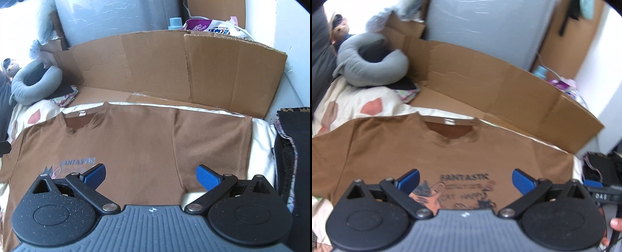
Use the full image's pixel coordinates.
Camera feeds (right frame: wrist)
- the grey neck pillow at column 369, row 64 range from camera: 0.341m
- the spot at pixel column 504, row 165 vs the spot at pixel column 380, row 144 depth delta: 0.062m
- estimated 3D distance, the spot at pixel column 538, row 133 to the spot at pixel column 526, row 47: 0.337m
